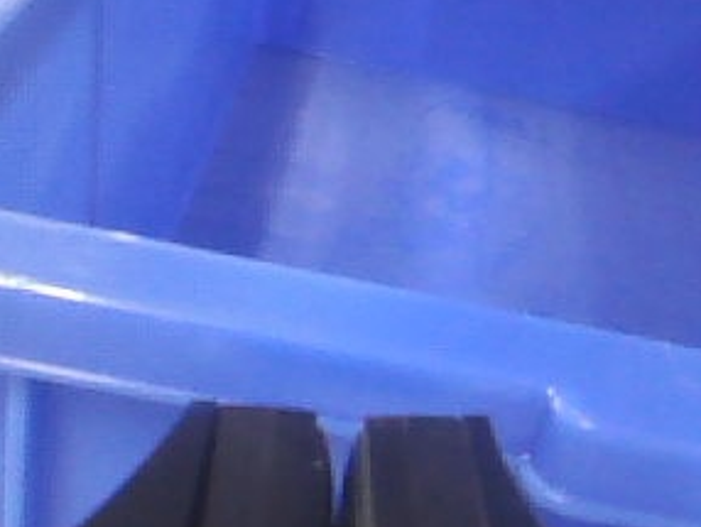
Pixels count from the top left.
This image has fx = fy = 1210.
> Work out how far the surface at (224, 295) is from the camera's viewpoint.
6.4 inches
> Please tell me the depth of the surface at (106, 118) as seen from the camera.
12.3 inches
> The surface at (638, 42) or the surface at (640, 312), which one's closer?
The surface at (640, 312)
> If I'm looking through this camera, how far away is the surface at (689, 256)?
20.4 inches
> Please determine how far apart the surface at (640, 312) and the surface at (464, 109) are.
6.3 inches
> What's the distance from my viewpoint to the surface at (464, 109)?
23.3 inches
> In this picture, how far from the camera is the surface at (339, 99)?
22.7 inches
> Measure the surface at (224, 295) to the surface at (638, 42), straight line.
18.8 inches
